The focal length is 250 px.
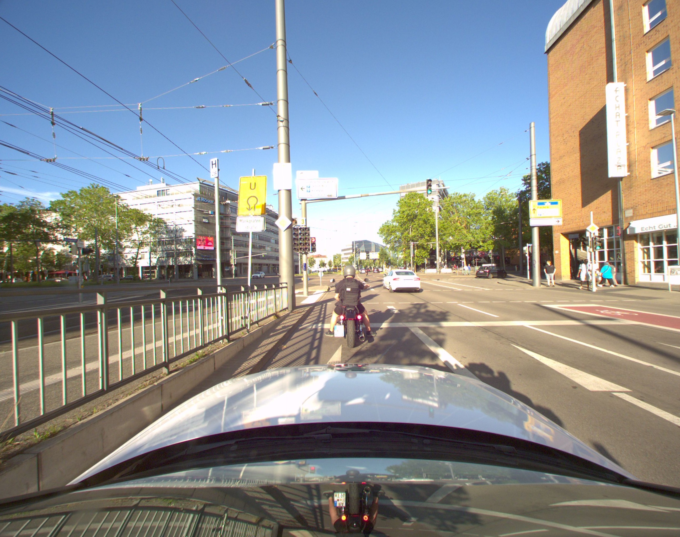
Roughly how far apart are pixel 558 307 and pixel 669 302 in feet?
17.4

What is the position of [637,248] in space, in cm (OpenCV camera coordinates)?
(1776, -112, 1544)

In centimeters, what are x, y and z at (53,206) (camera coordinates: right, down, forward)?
(-5476, -1127, 4785)

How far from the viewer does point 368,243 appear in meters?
43.3

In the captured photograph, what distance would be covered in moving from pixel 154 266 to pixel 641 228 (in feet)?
295

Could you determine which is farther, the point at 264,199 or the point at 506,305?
the point at 506,305

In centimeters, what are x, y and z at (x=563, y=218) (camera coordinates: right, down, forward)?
(1536, -334, 1787)

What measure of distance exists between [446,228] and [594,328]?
60276 mm

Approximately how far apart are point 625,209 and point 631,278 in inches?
168

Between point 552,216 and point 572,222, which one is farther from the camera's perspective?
point 572,222

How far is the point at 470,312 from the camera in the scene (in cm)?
859

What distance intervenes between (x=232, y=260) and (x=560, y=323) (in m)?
74.7

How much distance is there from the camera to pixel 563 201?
808 inches

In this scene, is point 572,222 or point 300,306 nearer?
point 300,306

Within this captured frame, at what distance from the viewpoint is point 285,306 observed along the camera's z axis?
27.5ft

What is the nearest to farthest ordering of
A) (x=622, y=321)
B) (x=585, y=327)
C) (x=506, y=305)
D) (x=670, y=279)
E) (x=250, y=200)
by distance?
(x=250, y=200), (x=585, y=327), (x=622, y=321), (x=506, y=305), (x=670, y=279)

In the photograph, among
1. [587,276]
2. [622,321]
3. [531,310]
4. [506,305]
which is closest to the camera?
[622,321]

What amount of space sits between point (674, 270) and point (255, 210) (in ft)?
62.2

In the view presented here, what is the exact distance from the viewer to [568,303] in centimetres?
1034

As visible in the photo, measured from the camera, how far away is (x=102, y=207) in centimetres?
4876

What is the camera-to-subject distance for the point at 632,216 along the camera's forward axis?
15532 millimetres

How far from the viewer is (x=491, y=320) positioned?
23.6 ft

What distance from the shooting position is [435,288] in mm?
18327
